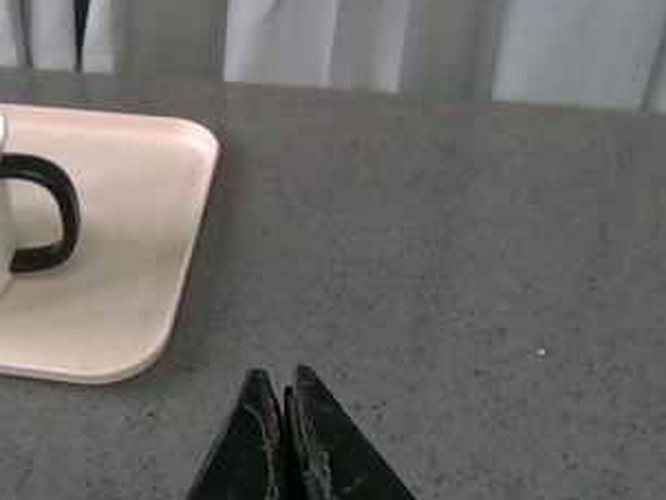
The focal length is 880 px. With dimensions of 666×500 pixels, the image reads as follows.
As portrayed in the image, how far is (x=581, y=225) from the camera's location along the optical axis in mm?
529

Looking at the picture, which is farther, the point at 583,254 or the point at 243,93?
the point at 243,93

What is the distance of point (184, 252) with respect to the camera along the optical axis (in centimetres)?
47.5

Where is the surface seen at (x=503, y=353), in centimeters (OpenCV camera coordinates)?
(8.0, 4.9, 43.8)

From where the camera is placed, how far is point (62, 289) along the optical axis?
44.2 centimetres

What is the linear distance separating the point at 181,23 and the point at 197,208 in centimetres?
19.4

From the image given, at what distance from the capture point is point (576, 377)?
1.408 feet

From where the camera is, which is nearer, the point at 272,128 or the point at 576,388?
the point at 576,388

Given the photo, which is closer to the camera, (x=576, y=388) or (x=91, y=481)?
(x=91, y=481)

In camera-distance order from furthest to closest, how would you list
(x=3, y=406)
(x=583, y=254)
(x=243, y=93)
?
(x=243, y=93) > (x=583, y=254) > (x=3, y=406)

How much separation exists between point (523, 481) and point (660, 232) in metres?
0.216

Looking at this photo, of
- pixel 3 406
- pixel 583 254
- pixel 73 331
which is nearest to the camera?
pixel 3 406

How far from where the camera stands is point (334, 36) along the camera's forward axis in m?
0.602

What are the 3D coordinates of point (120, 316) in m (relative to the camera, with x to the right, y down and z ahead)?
(-0.106, 0.033, 0.431)

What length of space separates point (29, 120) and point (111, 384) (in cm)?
24.9

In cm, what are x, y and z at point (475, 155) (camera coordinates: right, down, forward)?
(9.0, -6.2, 58.5)

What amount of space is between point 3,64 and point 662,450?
50.9 centimetres

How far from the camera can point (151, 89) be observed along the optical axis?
62.7 centimetres

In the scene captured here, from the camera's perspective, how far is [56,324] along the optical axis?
0.422 metres

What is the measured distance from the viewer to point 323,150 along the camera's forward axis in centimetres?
57.6

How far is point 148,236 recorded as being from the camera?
1.585 ft

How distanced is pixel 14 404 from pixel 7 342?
0.040 metres

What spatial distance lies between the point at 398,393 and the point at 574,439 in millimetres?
76
